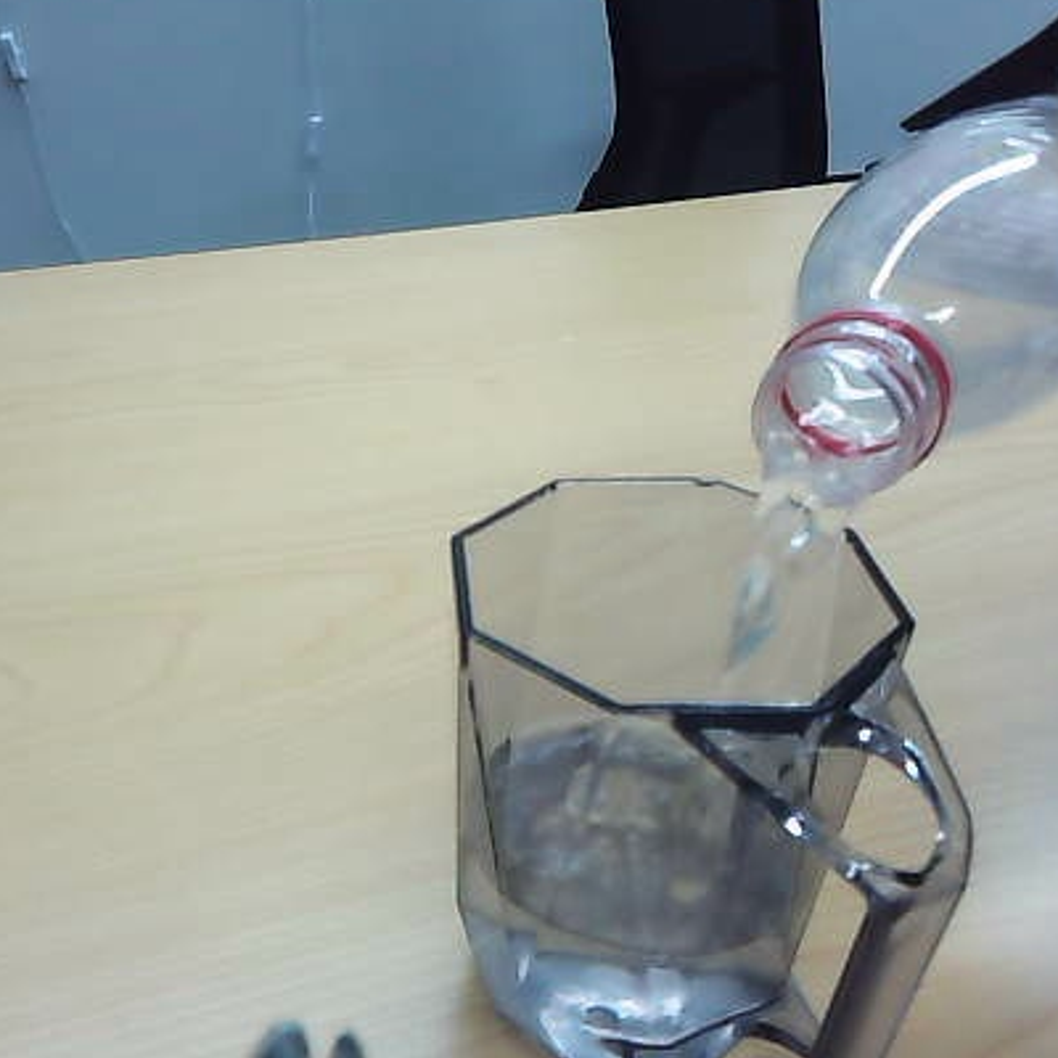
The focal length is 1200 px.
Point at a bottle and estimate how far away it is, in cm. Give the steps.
Pixel: (942, 318)
Endpoints: (853, 192), (986, 420)
Size in pixels = √((986 − 853)² + (420 − 192)²) = 264 px
True size ≈ 5.1 cm
Depth = focal length × true size ÷ size in pixels = 1200 × 5.1 ÷ 264 = 23.2 cm
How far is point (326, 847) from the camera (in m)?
0.300
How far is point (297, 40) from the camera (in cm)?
171.3
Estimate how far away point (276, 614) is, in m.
0.385
